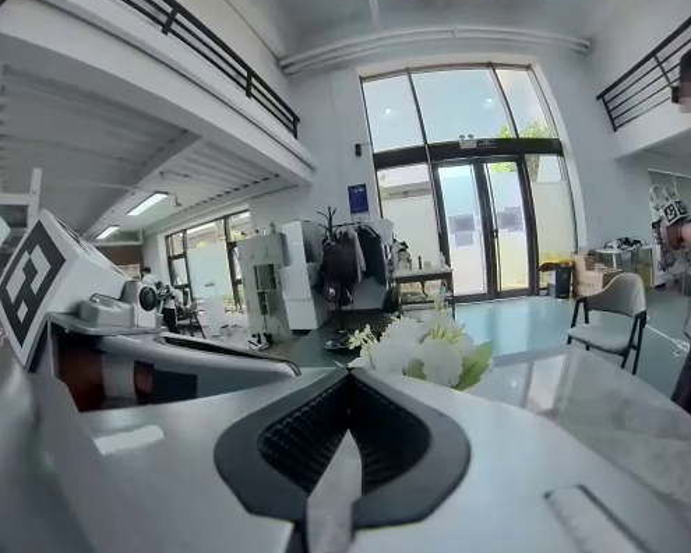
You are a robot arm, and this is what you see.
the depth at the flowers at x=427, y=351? 17.3 centimeters
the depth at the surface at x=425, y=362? 17.3 centimeters
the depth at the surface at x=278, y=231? 348.5 centimeters
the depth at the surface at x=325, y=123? 312.1 centimeters
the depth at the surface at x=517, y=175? 263.4 centimeters
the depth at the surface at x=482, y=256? 300.9 centimeters
